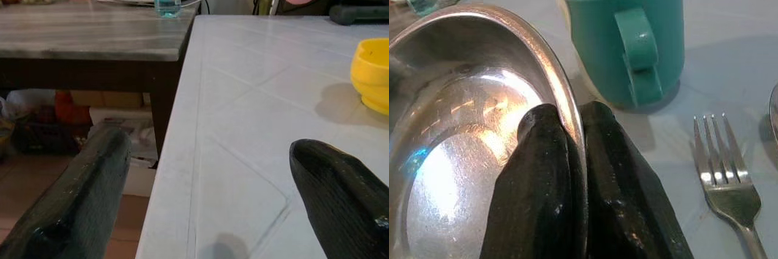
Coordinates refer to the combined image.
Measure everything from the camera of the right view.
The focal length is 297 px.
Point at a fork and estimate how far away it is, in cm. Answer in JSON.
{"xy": [729, 194], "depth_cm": 13.7}
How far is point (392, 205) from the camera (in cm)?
16.3
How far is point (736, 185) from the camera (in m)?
0.139
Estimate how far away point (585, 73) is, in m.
0.205
